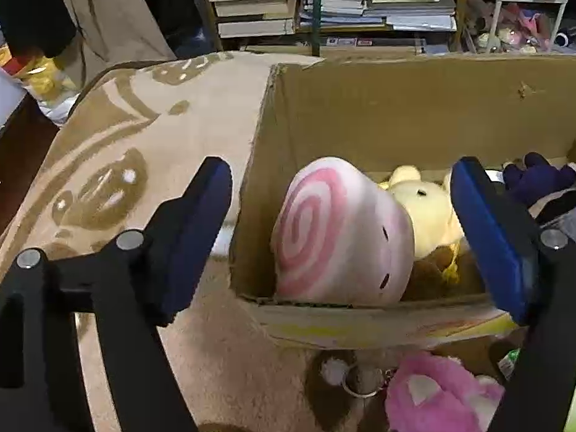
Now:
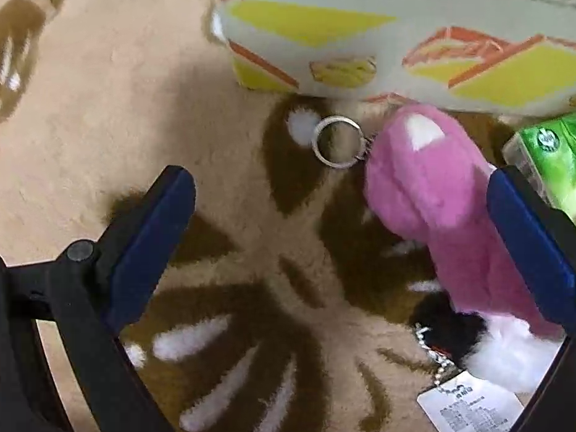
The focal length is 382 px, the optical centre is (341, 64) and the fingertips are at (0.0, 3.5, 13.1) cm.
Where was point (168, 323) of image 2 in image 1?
out of view
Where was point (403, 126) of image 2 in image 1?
[406, 386]
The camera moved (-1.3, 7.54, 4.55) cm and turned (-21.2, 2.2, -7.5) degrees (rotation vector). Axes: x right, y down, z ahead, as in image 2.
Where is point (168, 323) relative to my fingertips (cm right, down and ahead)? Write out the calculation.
Same point in image 1: out of view, so can't triangulate
Estimated depth ≈ 12.5 cm
Right of the camera ≈ -7.6 cm
Down from the camera ≈ 11.3 cm
From the fingertips = (right, down, depth) - fingertips = (-7.6, 11.3, 12.5) - (0.0, 3.5, 13.1) = (-7.6, 7.8, -0.6) cm
Would closing now pinch that exact spot? no
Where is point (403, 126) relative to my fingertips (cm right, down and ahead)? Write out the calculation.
Same point in image 1: (406, 386)
Lens distortion: too large to triangulate
Estimated depth ≈ 13.0 cm
Right of the camera = (x - centre x) · depth / focal length = (403 - 341) · 13.0 / 382 = 2.1 cm
Down from the camera = (y - centre y) · depth / focal length = (126 - 64) · 13.0 / 382 = 2.1 cm
From the fingertips = (right, down, depth) - fingertips = (2.1, 2.1, 13.0) - (0.0, 3.5, 13.1) = (2.1, -1.4, -0.1) cm
Would closing now pinch that exact spot? maybe
